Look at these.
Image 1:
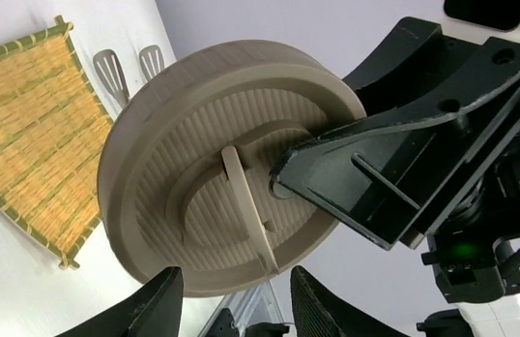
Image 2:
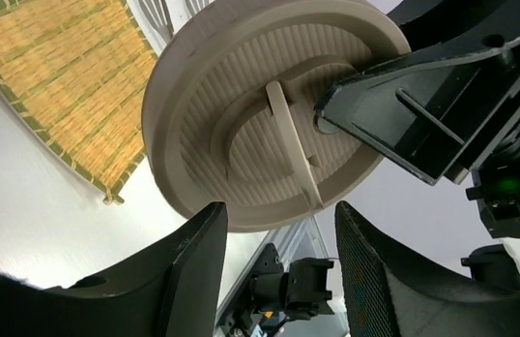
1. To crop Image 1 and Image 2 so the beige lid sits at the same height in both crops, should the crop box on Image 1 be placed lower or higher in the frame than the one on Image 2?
lower
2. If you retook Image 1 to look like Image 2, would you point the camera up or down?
down
